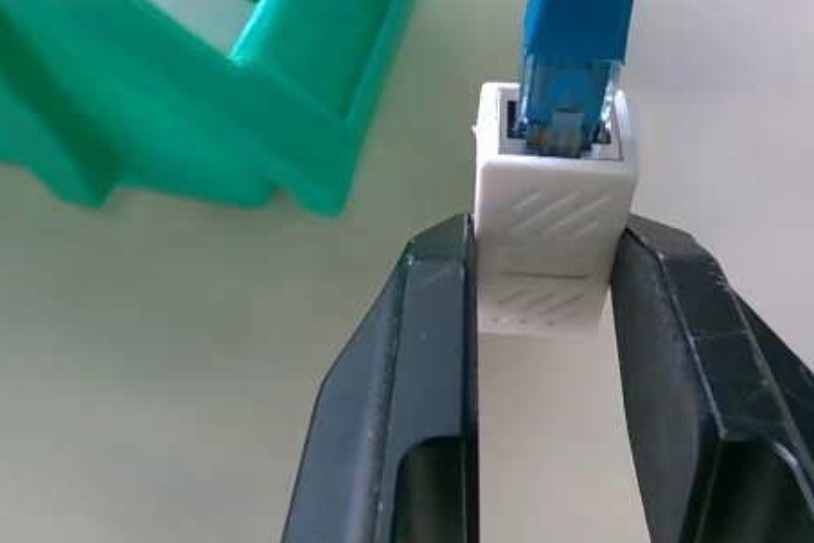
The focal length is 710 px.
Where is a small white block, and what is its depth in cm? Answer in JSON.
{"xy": [548, 213], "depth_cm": 8.8}
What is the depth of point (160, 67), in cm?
10.6
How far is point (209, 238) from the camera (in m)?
0.151
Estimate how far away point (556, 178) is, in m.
0.085
